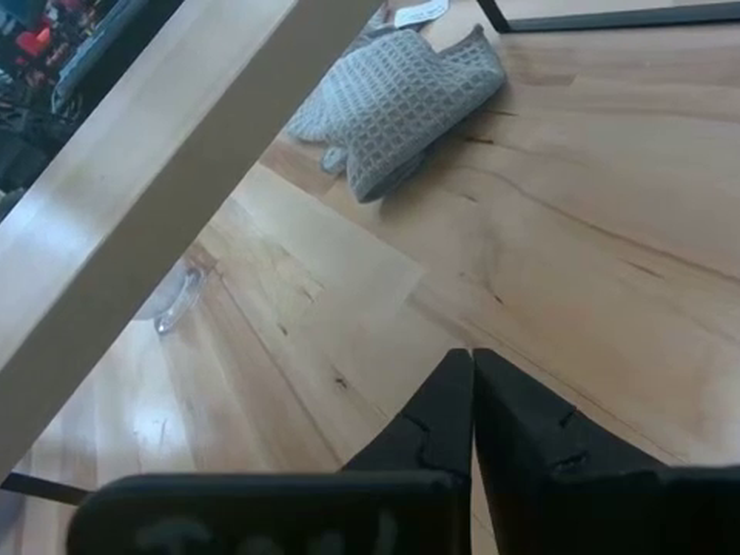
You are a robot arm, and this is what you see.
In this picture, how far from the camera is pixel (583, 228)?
8.1 inches
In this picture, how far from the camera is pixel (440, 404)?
3.0 inches
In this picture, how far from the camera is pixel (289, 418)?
10.8 inches
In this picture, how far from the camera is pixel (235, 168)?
3.9 inches
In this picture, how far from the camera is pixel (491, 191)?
10.2 inches
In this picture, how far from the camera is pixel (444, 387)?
3.2 inches
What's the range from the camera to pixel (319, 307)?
12.2 inches
